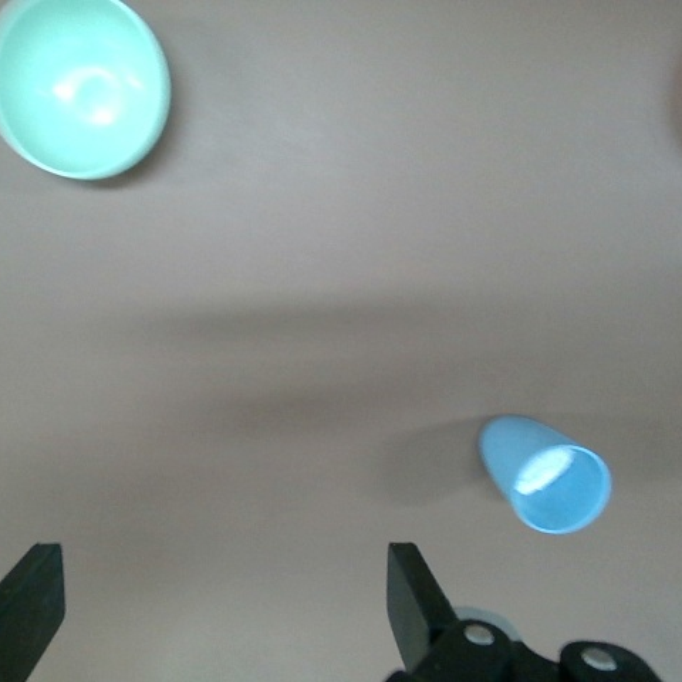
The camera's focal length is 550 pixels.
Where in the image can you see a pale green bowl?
<76, 84>

